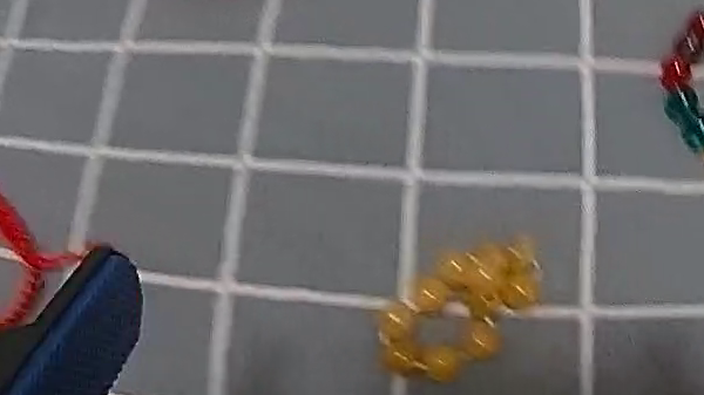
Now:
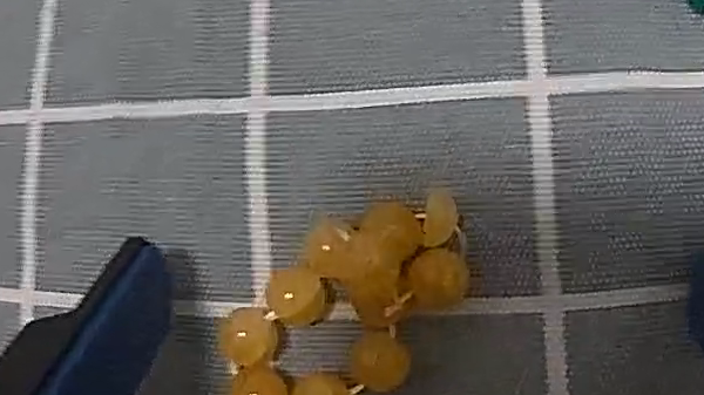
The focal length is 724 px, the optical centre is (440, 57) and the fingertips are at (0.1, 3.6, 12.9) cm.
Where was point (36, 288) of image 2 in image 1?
[236, 282]
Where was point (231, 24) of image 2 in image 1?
[396, 121]
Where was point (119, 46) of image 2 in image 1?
[311, 124]
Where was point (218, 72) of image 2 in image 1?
[386, 151]
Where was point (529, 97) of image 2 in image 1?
[583, 188]
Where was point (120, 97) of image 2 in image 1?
[311, 159]
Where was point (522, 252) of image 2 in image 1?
[570, 280]
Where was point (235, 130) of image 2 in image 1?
[396, 189]
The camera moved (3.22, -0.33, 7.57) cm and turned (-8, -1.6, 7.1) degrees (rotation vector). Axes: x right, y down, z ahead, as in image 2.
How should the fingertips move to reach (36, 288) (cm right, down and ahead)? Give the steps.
Match in image 1: (236, 282)
Lens distortion: too large to triangulate
Depth by eye ≈ 11.7 cm
Right of the camera ≈ -7.7 cm
Down from the camera ≈ 4.4 cm
Offset = (right, down, depth) - fingertips = (-7.7, 4.4, 11.7) - (0.1, 3.6, 12.9) = (-7.8, 0.8, -1.2) cm
Between the fingers? no
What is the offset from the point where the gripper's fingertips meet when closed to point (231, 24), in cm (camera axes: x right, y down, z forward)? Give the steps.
Match in image 1: (396, 121)
Lens distortion: small
Without the rotation = (396, 121) rotated by (8, 1.6, -7.1) degrees = (418, 24)
Disparity in x = 418 - 231 = 187 px
Pixels from centre = 418 - 440 = -22 px
Depth = (focal length · move right - pixels from centre · move ahead) / disparity = (724 · 3.22 - (-22) · 7.57) / 187 = (2331.28 - (-166.54)) / 187 = 2497.82 / 187 = 13.4 cm
Right of the camera = (x - centre x) · depth / focal length = (231 - 440) · 13.4 / 724 = -3.9 cm
Down from the camera = (y - centre y) · depth / focal length = (24 - 57) · 13.4 / 724 = -0.6 cm
Offset = (right, down, depth) - fingertips = (-3.9, -0.6, 13.4) - (0.1, 3.6, 12.9) = (-4.0, -4.2, 0.5) cm
Between the fingers? no
